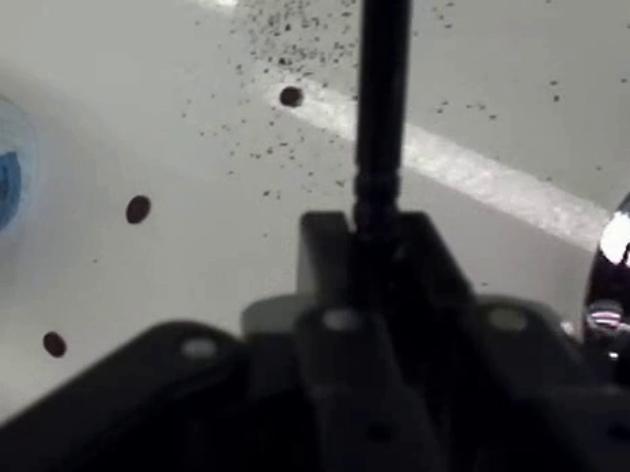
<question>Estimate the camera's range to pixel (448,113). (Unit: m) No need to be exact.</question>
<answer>0.32</answer>
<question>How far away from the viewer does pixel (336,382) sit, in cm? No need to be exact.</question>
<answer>11</answer>
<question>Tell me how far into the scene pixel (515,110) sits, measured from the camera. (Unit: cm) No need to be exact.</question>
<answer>31</answer>
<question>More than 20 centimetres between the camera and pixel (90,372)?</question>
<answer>No</answer>
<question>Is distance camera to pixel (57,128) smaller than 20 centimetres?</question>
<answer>No</answer>
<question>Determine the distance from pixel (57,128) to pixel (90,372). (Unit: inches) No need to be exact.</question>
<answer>11</answer>
